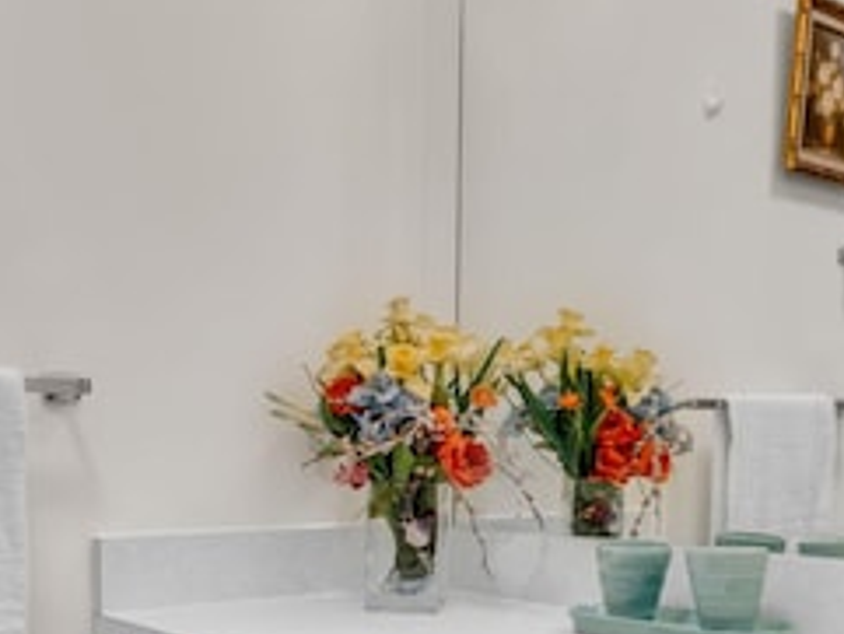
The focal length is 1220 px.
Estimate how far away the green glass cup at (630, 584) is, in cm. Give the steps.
Edges: (634, 539), (634, 619)
True size: about 11.1 cm
Apparent size = 619 - 539 = 80 px
Depth = focal length * true size / apparent size = 1220 * 11.1 / 80 = 169.3 cm
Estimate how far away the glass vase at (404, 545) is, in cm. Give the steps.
Edges: (414, 478), (413, 612)
True size: about 21.2 cm
Apparent size = sqrt((414 - 413)^2 + (612 - 478)^2) = 134 px
Depth = focal length * true size / apparent size = 1220 * 21.2 / 134 = 193.0 cm
